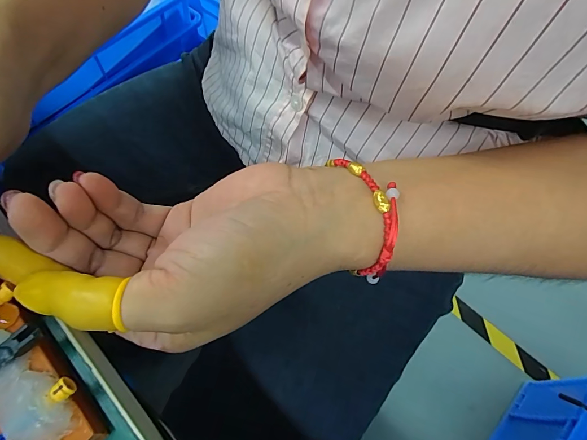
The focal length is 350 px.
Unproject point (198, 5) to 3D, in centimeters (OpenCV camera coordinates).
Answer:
(-20.1, -45.0, 71.5)

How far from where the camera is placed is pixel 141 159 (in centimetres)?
42.7

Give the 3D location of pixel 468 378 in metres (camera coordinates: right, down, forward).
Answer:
(0.399, 0.367, 0.843)

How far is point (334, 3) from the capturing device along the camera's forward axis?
17.1 cm

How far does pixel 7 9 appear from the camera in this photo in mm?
168

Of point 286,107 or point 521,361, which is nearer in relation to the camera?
point 286,107

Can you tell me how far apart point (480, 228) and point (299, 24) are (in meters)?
0.138

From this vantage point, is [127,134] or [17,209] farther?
[127,134]

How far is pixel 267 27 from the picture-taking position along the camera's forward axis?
10.60 inches

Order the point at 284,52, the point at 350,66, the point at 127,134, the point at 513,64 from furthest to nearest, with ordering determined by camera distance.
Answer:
the point at 127,134
the point at 284,52
the point at 350,66
the point at 513,64

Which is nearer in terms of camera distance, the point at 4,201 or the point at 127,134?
the point at 4,201

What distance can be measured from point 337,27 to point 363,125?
0.095 metres

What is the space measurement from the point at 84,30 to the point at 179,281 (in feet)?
0.657

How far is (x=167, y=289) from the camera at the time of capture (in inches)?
4.90

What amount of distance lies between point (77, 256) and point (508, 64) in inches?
8.02

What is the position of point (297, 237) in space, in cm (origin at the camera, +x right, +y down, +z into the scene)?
(0.1, 0.7, 13.9)

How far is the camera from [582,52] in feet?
0.468

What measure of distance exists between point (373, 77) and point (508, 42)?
61 millimetres

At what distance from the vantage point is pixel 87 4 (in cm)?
21.9

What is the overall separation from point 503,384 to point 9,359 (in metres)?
0.975

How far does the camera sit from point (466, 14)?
0.472 feet

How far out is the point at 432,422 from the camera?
794mm

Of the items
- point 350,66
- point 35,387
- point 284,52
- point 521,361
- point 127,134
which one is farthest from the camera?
point 521,361
